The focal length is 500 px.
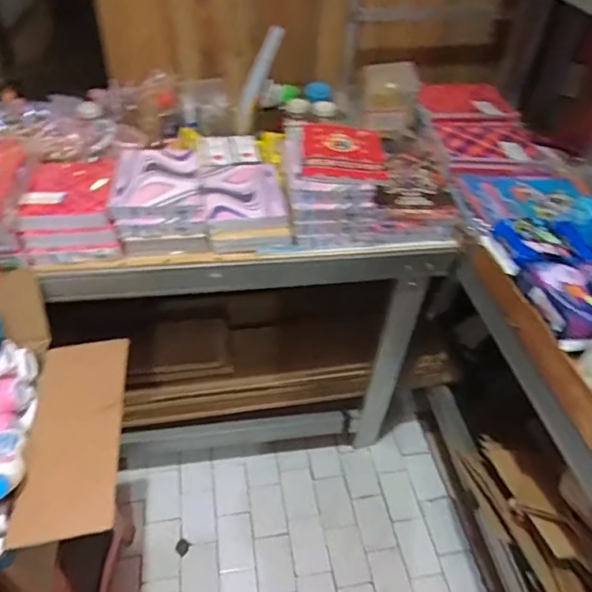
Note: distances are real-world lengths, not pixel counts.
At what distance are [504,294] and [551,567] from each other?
48.8cm

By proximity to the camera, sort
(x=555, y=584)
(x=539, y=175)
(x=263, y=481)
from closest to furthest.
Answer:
(x=555, y=584)
(x=539, y=175)
(x=263, y=481)

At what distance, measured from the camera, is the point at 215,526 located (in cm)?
135.5

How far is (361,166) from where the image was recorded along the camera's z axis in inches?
39.35

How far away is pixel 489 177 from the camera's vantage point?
3.915ft

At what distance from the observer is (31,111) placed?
1189mm

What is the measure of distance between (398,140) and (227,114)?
433 mm

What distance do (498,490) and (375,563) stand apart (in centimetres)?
46.1

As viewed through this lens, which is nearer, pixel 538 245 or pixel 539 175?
pixel 538 245

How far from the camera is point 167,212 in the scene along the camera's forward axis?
3.089 feet

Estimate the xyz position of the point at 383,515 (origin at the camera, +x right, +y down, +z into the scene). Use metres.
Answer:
(0.247, 0.623, 1.416)

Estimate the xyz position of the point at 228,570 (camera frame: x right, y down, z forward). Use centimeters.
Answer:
(-17.3, 70.2, 128.0)

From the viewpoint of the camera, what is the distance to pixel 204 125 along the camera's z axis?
1302 mm

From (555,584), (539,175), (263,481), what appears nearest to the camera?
(555,584)

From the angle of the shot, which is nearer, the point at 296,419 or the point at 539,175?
the point at 539,175

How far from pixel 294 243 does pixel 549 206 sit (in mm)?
613

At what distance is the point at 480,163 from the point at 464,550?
1023 mm

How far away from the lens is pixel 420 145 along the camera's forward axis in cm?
121.8

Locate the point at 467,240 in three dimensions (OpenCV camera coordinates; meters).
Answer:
(0.358, -0.116, 1.043)

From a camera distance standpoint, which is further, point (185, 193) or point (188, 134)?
point (188, 134)

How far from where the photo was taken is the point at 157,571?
4.194ft

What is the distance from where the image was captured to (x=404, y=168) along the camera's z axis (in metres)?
1.14

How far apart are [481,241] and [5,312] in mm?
929
